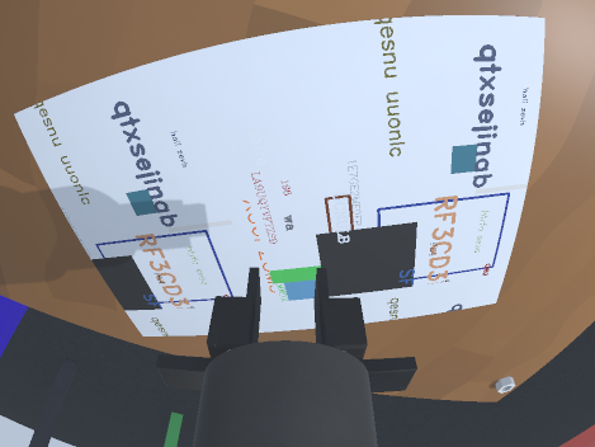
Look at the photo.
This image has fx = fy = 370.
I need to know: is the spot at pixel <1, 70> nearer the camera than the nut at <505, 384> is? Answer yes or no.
Yes

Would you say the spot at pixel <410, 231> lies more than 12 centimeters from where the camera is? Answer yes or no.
Yes

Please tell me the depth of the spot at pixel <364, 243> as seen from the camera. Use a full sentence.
The camera is separated from the spot at pixel <364, 243> by 22.5 centimeters.

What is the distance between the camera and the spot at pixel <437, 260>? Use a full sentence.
Relative to the camera, the spot at pixel <437, 260> sits at a depth of 23.4 centimeters.

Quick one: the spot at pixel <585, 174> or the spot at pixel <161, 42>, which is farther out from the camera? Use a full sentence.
Depth comparison of the spot at pixel <161, 42> and the spot at pixel <585, 174>: the farther is the spot at pixel <585, 174>.

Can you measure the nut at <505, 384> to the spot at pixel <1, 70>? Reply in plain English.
Straight-line distance, the nut at <505, 384> to the spot at pixel <1, 70>: 51.2 centimeters.

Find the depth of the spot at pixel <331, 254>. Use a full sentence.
The spot at pixel <331, 254> sits 23.1 centimeters from the camera.

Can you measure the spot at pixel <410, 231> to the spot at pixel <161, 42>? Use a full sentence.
The spot at pixel <410, 231> and the spot at pixel <161, 42> are 17.4 centimeters apart.

